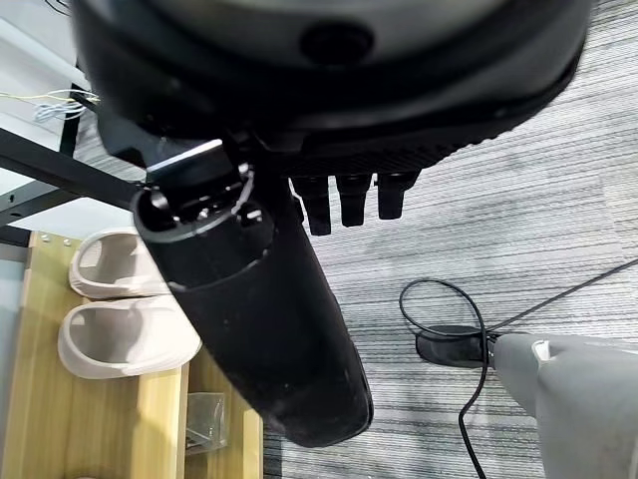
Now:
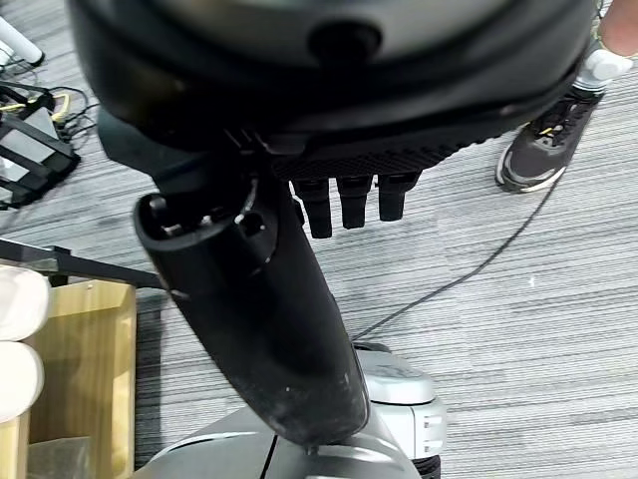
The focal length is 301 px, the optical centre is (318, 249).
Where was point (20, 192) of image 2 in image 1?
hidden
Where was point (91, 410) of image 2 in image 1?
hidden
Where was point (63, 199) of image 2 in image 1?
hidden
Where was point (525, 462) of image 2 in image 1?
out of view
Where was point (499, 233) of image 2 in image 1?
out of view
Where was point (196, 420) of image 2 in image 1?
hidden
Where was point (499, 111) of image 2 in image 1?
on the gripper
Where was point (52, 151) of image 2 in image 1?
hidden
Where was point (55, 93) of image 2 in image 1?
hidden
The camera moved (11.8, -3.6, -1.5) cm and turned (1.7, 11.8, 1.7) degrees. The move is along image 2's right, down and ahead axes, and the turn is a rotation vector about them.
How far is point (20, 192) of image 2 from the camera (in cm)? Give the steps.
Same point in image 1: hidden, so can't triangulate
Depth by eye: about 75.1 cm
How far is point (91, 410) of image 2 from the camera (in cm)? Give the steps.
Same point in image 1: hidden, so can't triangulate
Depth by eye: about 52.6 cm
